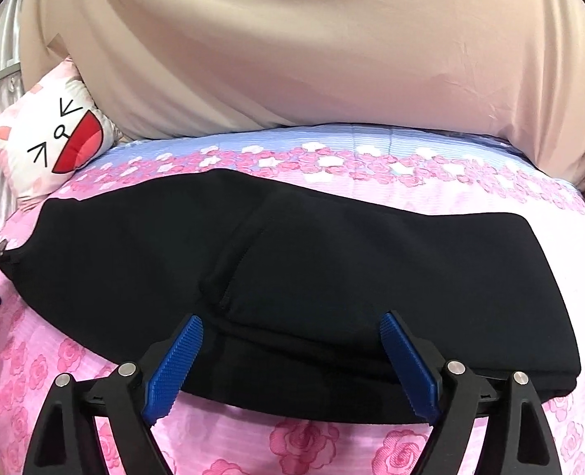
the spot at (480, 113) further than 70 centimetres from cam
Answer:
Nope
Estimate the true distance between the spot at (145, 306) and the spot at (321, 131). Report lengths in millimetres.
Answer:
412 millimetres
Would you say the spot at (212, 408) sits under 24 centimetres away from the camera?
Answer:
Yep
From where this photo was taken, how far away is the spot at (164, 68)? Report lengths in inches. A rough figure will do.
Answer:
15 inches
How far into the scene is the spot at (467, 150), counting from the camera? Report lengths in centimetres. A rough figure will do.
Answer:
38 centimetres
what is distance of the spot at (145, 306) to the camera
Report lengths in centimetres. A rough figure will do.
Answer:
15 centimetres
